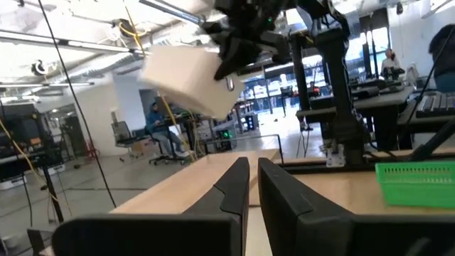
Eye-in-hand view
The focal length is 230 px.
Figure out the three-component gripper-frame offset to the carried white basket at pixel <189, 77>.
left 76 millimetres, up 9 millimetres, forward 286 millimetres

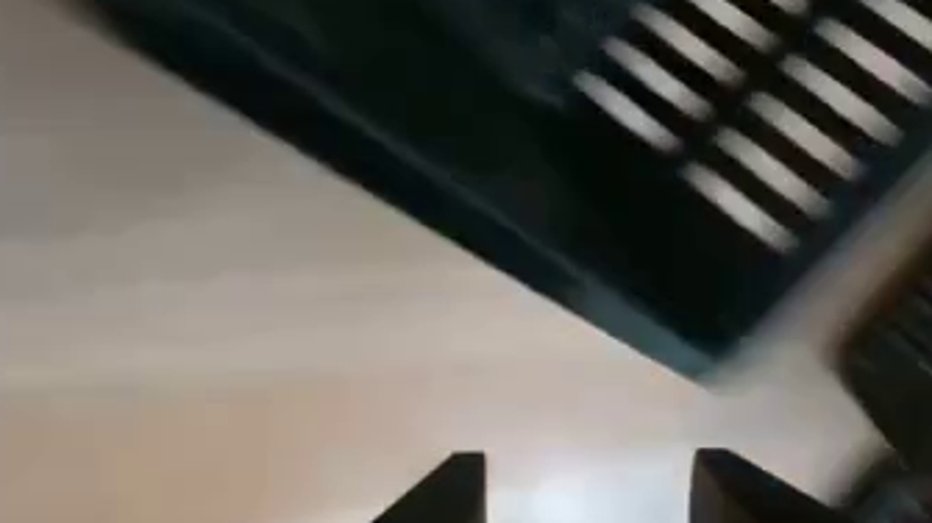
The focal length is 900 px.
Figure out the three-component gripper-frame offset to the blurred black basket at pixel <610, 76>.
right 7 millimetres, up 43 millimetres, forward 55 millimetres

